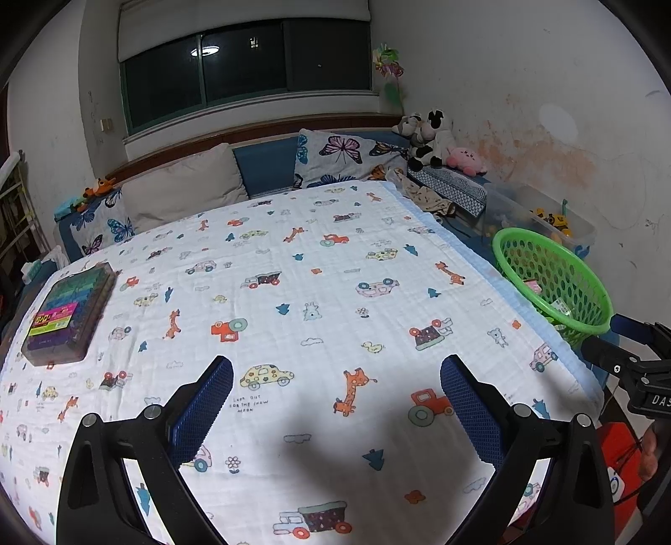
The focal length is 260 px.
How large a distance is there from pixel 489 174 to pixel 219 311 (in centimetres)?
133.0

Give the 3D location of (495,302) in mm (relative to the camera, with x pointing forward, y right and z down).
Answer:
(283, 205, 23)

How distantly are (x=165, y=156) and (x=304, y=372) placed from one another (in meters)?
1.610

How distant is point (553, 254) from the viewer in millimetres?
391

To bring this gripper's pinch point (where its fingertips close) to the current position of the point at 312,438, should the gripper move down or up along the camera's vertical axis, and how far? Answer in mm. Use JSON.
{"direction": "down", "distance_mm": 88}

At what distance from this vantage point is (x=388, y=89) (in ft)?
4.439

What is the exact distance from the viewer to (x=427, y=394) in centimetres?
20.4

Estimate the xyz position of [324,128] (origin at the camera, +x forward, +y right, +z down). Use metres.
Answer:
(1.411, -0.062, -0.989)

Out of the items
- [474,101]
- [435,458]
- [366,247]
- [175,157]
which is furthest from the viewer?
[175,157]

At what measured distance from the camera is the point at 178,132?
139.8cm

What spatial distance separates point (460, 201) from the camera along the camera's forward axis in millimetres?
1033

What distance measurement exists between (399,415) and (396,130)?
1.515m

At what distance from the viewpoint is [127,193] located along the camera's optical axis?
0.876 m

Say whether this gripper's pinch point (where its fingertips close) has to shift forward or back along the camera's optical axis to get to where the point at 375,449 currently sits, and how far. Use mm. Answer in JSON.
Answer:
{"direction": "forward", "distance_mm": 40}

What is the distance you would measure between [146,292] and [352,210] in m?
0.408

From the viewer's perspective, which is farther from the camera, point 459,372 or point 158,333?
point 158,333

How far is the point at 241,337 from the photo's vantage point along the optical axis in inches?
10.40

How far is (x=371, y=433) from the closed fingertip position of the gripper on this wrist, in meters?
0.103

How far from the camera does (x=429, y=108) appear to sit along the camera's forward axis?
4.117 feet

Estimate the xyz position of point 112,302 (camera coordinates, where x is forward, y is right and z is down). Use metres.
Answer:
(0.321, -0.382, 0.029)

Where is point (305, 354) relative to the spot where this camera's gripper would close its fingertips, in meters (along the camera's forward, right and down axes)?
(0.115, -0.028, 0.033)

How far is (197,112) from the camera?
1382mm

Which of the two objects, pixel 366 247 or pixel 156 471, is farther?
pixel 366 247

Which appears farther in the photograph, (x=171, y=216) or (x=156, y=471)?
(x=171, y=216)

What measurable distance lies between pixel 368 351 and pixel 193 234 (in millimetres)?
422

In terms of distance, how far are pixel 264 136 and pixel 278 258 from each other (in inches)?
51.98

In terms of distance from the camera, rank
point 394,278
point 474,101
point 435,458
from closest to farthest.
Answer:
point 435,458 → point 394,278 → point 474,101
